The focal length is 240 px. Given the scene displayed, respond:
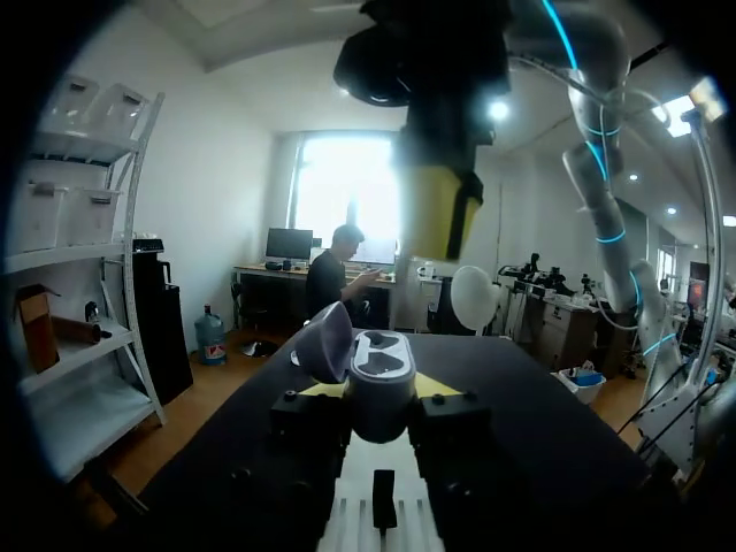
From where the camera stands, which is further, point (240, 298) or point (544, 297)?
point (240, 298)

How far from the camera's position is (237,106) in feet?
5.52

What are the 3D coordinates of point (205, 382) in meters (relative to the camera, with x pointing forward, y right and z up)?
(1.303, -1.254, -0.729)

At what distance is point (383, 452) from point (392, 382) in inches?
9.81

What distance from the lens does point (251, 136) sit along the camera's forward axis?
6.870ft

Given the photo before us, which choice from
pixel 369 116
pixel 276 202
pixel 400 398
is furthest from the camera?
pixel 276 202

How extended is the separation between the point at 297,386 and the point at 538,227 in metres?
3.22

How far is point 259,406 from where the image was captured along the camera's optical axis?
318 millimetres

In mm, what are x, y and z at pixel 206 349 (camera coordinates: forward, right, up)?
(1511, -1369, -537)

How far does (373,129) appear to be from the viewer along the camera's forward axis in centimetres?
261.2

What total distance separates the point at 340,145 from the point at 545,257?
9.831 ft

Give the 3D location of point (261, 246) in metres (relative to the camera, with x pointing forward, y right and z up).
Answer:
(2.775, -1.476, 0.437)

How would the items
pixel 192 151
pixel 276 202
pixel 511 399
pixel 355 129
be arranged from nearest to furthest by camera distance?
pixel 511 399 < pixel 192 151 < pixel 355 129 < pixel 276 202

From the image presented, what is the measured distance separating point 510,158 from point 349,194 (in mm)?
2219

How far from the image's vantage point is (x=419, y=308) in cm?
260.4

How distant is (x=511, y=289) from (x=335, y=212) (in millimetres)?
2259

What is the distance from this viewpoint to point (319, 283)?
1.51 metres

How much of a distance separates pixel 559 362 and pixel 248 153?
11.777ft

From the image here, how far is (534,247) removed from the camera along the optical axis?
262.5 centimetres

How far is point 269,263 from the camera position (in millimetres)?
2274

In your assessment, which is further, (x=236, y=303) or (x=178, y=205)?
(x=236, y=303)

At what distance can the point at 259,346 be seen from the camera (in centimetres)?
197.3
